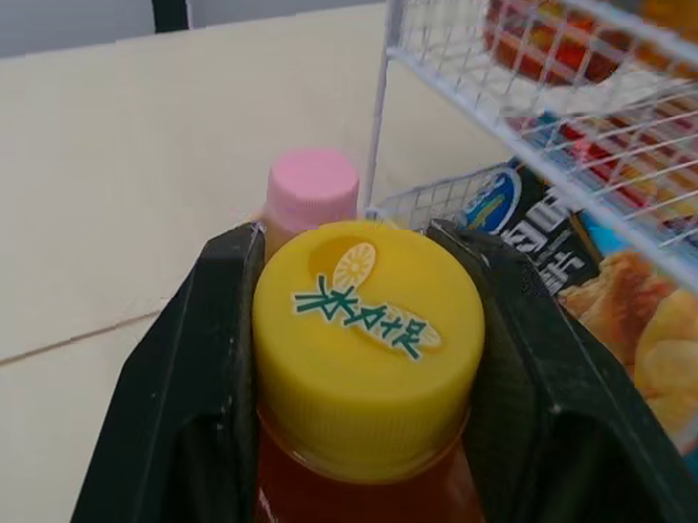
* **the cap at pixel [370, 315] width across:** 0.028 m
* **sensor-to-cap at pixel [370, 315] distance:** 0.073 m
